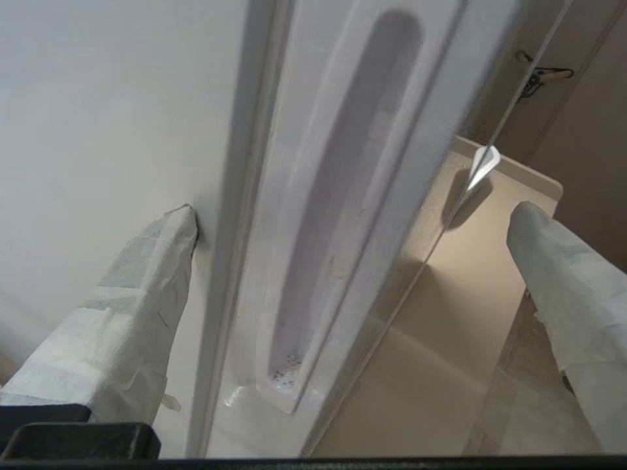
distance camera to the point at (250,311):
15.7 cm
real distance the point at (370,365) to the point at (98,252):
27.8 cm
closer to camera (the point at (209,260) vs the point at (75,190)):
The point at (209,260)
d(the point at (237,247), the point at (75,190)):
7.7 cm
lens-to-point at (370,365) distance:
39.1 cm
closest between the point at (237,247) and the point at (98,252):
The point at (237,247)
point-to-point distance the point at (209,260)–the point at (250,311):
2.5 cm
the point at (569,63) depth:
153.7 cm
